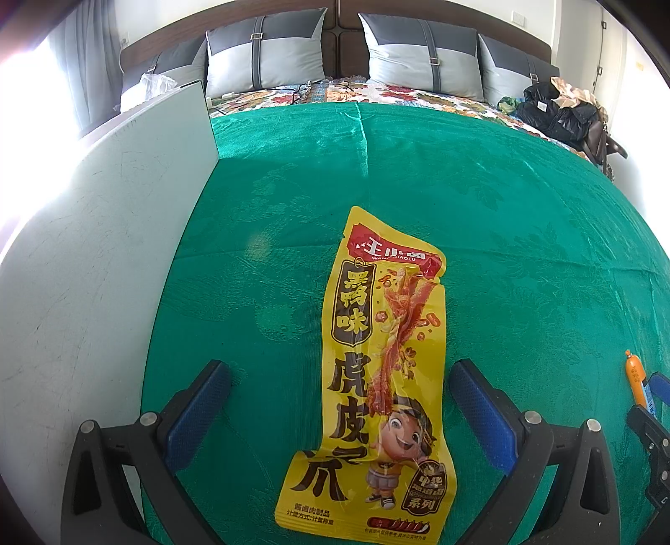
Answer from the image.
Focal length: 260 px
Quick one: depth of pixel (x=212, y=413)? Tell me briefly.

It's 8.8 cm away.

At which pixel can you see a green cloth, and how far away, in centimetres? Write 'can't see it' for anything that's not in the picture.

(x=503, y=251), 15.6 cm

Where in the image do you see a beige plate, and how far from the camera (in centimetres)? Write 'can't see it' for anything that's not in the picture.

can't see it

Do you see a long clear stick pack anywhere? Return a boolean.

False

